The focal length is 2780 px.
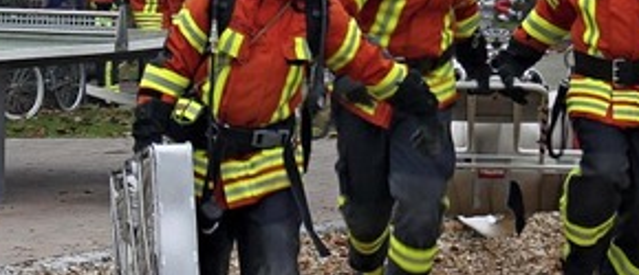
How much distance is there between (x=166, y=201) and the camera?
8234 mm

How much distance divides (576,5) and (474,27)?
0.41 m

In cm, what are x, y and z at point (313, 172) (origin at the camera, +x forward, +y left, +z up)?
(1673, 3, -21)

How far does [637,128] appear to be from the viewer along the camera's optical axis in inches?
418

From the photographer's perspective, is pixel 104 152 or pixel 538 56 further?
pixel 104 152

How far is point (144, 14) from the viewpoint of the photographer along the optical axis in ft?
57.9

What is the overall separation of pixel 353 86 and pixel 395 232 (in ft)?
3.45

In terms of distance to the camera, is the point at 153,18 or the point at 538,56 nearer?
the point at 538,56

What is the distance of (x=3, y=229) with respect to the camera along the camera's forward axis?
44.5 ft

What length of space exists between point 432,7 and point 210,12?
1940 millimetres

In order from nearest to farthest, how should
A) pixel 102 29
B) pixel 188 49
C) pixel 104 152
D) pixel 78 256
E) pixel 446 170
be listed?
pixel 188 49 < pixel 446 170 < pixel 78 256 < pixel 102 29 < pixel 104 152

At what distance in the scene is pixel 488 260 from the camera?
12715 millimetres

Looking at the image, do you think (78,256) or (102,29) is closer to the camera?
(78,256)

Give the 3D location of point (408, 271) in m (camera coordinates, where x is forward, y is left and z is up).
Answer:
(10.38, -0.33, -0.50)

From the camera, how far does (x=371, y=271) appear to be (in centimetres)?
1083

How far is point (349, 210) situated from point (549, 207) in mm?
981

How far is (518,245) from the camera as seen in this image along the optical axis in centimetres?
1318

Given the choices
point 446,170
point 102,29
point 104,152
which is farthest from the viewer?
point 104,152

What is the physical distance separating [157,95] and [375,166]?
200 cm

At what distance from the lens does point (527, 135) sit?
11426 millimetres

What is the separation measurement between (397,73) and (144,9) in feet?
27.9

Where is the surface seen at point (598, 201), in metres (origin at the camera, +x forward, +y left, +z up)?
(10.64, -1.06, -0.24)

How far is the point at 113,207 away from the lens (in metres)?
8.87
